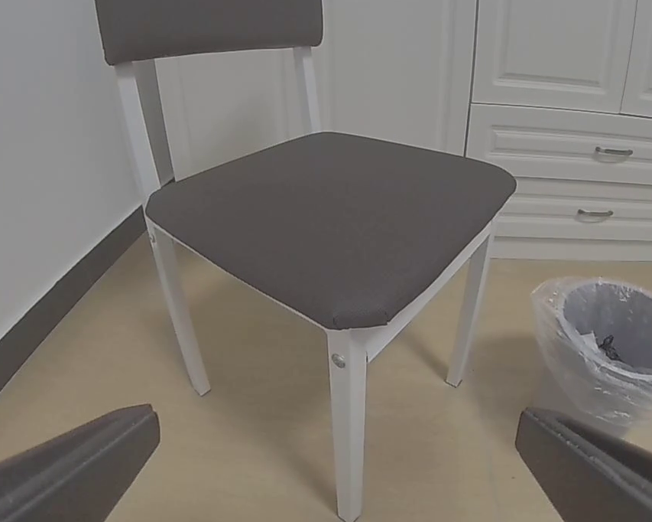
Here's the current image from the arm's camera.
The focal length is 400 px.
hey which is further back, the spot at pixel column 580, row 153 or the spot at pixel column 109, row 254
Answer in a sentence.
=> Seen from the camera, of the spot at pixel column 580, row 153 and the spot at pixel column 109, row 254 the further one is the spot at pixel column 109, row 254.
Is the spot at pixel column 50, row 359 out past 200 cm from the camera? True or false?
=> False.
How much deeper does the spot at pixel column 183, row 265 sit in the image than the spot at pixel column 358, row 433? Answer in a sentence.
=> Measured from the camera, the spot at pixel column 183, row 265 sits behind the spot at pixel column 358, row 433 by 71.0 cm.
